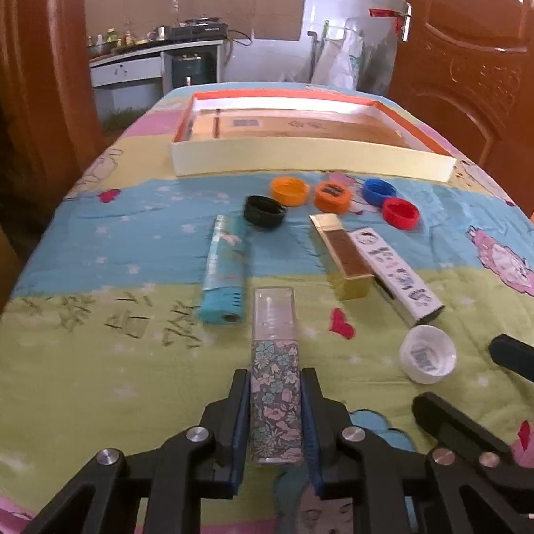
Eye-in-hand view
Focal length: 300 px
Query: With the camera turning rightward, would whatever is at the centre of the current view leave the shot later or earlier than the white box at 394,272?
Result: earlier
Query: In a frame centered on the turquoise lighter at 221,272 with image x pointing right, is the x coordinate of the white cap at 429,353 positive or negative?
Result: positive
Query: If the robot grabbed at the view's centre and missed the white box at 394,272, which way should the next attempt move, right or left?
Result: right
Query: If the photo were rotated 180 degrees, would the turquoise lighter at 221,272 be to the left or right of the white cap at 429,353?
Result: right
